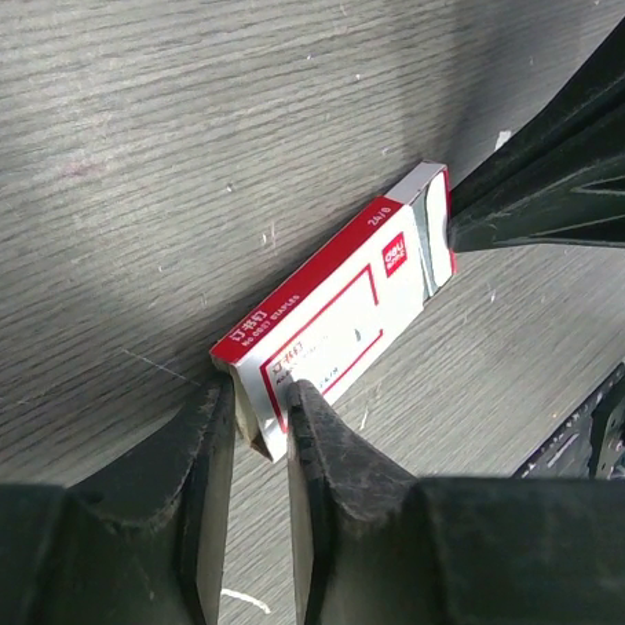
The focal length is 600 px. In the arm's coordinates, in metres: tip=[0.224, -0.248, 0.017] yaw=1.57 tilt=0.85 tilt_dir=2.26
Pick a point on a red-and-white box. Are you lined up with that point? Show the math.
Red-and-white box: pixel (322, 326)
Spot straight below the gripper: (253, 388)
Offset right in the image ~ 0.018 m
Offset up in the image ~ 0.013 m
Image right, in the arm's axes = (cos(yaw), sin(yaw)) = (cos(1.57), sin(1.57)) = (0.001, 1.000)
Image up, in the arm's axes = (-sin(yaw), cos(yaw)) = (-1.000, 0.001)
Move = offset right * image right + offset up * image up = 0.018 * (0.001, 1.000) + 0.013 * (-1.000, 0.001) = (-0.013, 0.018) m
New position = tip + move = (0.224, -0.248) + (-0.013, 0.018) = (0.211, -0.230) m
Length of the move = sqrt((-0.013)**2 + 0.018**2) = 0.022 m
Lined up (within 0.02 m)? 0.022 >= 0.02, so no
